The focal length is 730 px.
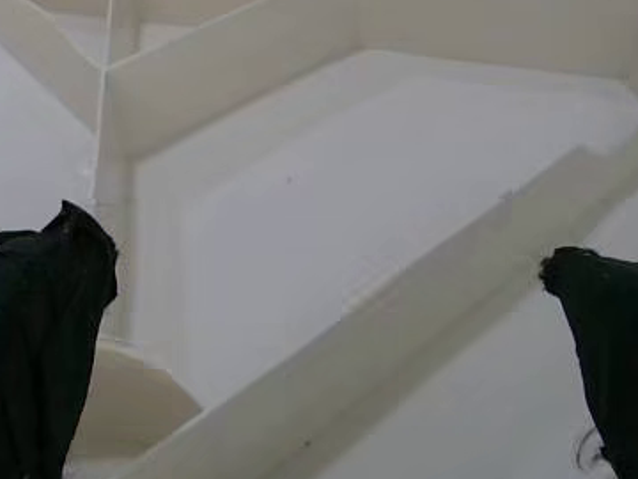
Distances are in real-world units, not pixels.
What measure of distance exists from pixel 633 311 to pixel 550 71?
0.502 ft

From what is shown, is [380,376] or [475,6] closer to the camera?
[380,376]

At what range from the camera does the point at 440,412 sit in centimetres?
13.7

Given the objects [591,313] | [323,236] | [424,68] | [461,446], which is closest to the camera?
[591,313]

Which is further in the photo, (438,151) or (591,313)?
(438,151)

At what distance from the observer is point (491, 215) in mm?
148

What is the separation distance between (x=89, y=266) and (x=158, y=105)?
116 millimetres

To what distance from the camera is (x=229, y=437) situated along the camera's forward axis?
121mm

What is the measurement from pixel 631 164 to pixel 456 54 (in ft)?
0.239

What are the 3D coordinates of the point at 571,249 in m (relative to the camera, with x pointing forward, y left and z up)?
(0.105, -0.036, -0.001)

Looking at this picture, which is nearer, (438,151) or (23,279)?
(23,279)

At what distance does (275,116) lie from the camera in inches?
8.40

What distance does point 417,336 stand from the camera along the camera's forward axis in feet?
0.477

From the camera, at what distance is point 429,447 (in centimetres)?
13.2

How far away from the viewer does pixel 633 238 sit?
166 millimetres

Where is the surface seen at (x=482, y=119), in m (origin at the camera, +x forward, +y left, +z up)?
(0.207, -0.047, 0.034)

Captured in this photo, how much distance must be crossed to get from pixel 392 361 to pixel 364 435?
16mm

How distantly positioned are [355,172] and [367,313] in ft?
0.225

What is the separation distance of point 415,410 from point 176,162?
0.101 metres

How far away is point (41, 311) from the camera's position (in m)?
0.078

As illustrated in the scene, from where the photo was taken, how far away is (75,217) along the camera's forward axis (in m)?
0.096

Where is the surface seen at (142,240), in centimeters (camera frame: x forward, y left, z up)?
(18.0, 4.5, 0.0)

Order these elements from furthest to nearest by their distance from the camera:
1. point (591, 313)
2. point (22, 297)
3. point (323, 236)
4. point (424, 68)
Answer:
point (424, 68)
point (323, 236)
point (591, 313)
point (22, 297)
